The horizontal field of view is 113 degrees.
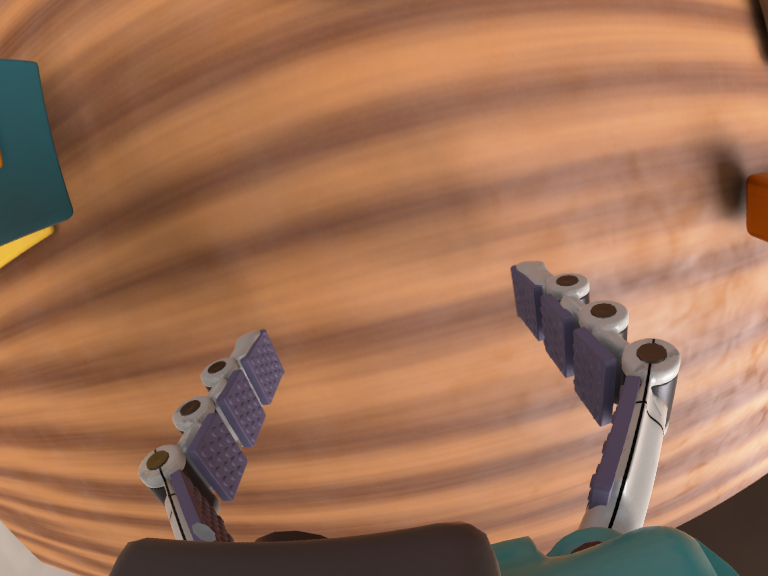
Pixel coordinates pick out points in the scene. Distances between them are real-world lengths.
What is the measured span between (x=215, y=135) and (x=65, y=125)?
0.10 m

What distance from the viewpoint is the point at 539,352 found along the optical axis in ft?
0.66

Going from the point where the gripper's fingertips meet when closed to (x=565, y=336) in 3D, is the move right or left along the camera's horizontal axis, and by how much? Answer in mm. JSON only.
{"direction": "right", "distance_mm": 50}

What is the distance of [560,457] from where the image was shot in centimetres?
23.3

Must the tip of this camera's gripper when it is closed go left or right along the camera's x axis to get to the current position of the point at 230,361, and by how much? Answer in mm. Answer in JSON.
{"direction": "left", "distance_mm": 59}

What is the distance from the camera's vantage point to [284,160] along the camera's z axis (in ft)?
0.55

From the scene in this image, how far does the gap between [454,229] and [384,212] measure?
33 millimetres

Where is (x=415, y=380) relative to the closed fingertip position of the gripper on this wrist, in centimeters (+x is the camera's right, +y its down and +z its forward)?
(1.4, 3.4, 6.0)

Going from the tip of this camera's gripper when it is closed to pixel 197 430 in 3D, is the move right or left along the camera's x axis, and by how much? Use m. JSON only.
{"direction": "left", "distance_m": 0.058}

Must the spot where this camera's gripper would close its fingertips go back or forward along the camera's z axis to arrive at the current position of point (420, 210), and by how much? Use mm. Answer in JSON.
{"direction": "forward", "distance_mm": 27}

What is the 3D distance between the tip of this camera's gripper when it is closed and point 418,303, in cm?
4.6

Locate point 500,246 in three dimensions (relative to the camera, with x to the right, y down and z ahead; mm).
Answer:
(56, -20, 181)

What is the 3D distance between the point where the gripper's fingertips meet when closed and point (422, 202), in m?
0.06

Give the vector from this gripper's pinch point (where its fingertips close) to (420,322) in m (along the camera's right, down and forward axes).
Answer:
(0.015, 0.001, 0.047)

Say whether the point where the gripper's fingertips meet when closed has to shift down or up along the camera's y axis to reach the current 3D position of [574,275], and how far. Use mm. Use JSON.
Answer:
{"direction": "up", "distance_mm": 21}

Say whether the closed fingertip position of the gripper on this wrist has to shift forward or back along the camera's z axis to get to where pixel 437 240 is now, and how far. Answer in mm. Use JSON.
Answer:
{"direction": "forward", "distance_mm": 32}

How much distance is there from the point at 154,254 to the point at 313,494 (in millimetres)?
189

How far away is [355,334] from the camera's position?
0.20 meters

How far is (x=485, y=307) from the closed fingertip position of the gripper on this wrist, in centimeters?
6.5

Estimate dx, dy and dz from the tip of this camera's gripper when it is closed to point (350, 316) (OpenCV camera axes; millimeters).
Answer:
(-20, -2, 46)
